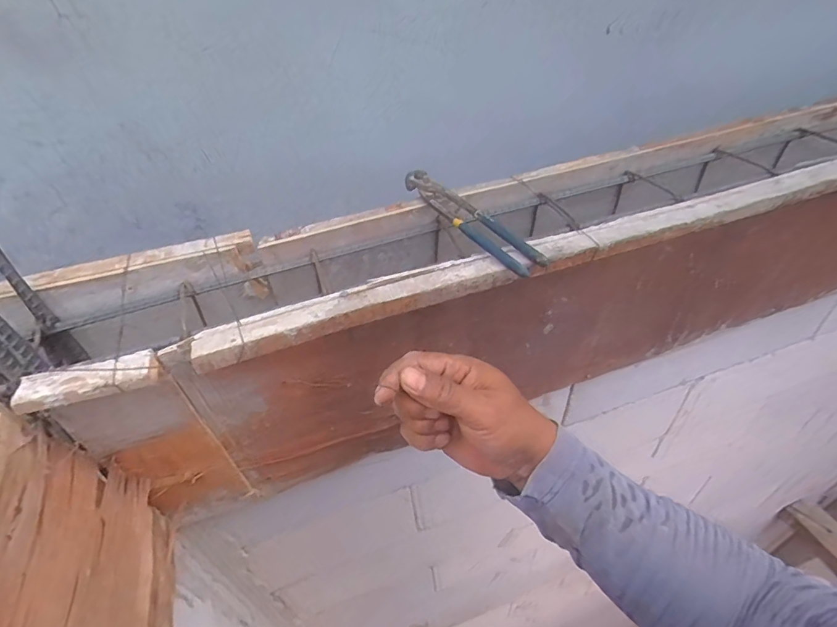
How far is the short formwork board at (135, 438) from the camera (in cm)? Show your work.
Opposite edges: (64, 370), (247, 493)
Actual size ≈ 23.9 cm
Size in pixels = √((247 − 64)² + (493 − 370)²) = 220 px
Focal length ≈ 450 px
Distance = focal length × actual size ÷ size in pixels = 450 × 23.9 ÷ 220 = 48.9 cm
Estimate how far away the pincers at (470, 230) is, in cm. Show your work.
Opposite edges: (411, 171), (544, 267)
Actual size ≈ 19.0 cm
Size in pixels = √((544 − 411)² + (267 − 171)²) = 164 px
Distance = focal length × actual size ÷ size in pixels = 450 × 19.0 ÷ 164 = 52.1 cm
